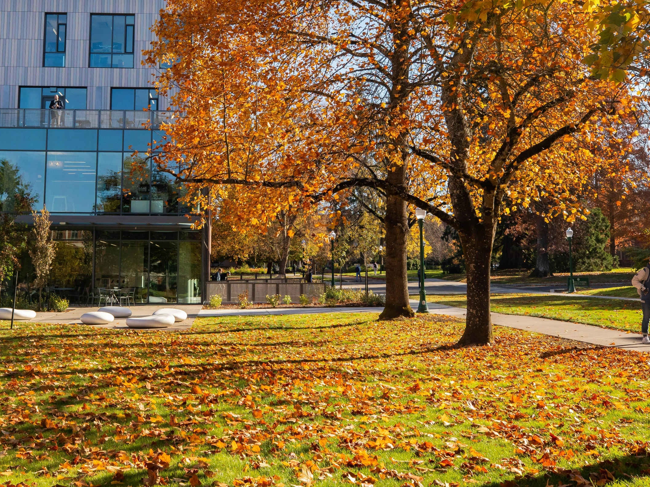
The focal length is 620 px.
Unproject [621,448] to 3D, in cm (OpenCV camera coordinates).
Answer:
(234, 163, 515)

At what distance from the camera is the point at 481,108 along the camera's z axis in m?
11.6

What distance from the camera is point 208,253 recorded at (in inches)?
1079

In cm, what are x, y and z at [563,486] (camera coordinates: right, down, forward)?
(153, 158, 418)

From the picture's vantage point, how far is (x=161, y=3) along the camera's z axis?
96.9 ft

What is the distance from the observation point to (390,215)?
55.7ft

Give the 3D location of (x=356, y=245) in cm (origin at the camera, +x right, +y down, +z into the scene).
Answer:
(253, 19, 5236)

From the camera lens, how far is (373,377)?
847 centimetres

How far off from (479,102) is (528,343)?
15.9 feet

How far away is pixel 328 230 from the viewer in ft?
114

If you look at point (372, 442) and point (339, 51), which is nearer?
point (372, 442)

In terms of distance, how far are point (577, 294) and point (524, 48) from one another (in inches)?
885

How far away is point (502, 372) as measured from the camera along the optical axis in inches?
355

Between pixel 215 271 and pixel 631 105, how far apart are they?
184 ft

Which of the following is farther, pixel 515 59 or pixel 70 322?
pixel 70 322

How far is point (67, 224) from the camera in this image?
2451 cm

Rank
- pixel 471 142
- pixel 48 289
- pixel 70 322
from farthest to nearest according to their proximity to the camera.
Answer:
pixel 48 289 → pixel 70 322 → pixel 471 142

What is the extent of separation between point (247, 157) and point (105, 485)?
10587 millimetres

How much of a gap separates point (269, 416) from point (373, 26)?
969 centimetres

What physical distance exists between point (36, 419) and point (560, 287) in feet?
119

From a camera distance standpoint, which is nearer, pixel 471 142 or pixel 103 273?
pixel 471 142

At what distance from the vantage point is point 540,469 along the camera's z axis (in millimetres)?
4549

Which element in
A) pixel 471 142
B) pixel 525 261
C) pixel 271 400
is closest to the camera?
pixel 271 400
